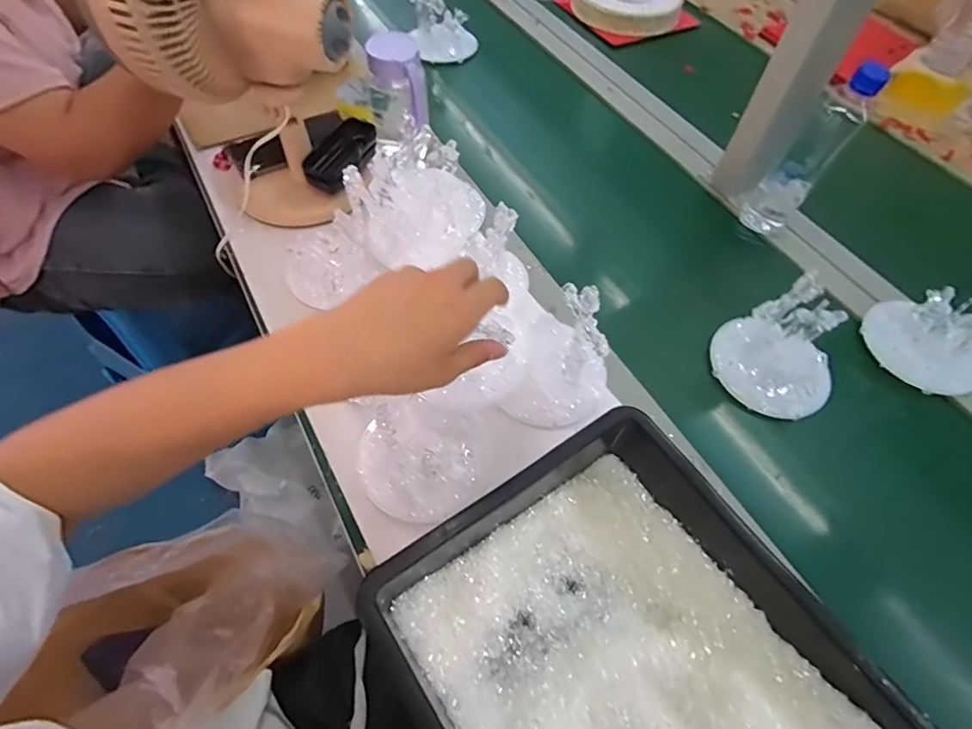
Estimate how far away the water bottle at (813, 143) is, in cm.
62.2
